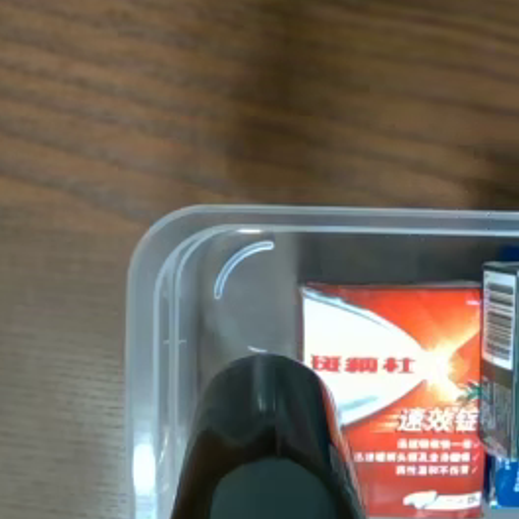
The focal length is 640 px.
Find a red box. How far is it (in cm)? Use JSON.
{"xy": [390, 343], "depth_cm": 22.0}
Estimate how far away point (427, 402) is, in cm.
22.5
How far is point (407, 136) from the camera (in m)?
0.244
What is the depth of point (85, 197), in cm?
24.6
